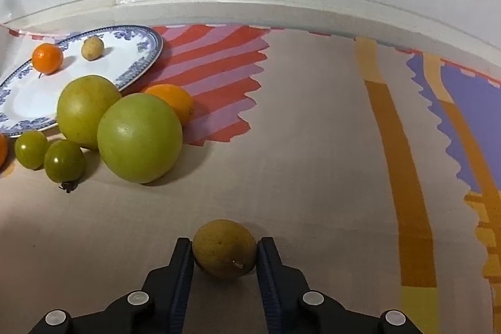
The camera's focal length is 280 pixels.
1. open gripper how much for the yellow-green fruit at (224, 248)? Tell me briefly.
Probably around 2.6 cm.
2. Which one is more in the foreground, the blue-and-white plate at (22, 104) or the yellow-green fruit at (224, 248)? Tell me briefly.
That's the yellow-green fruit.
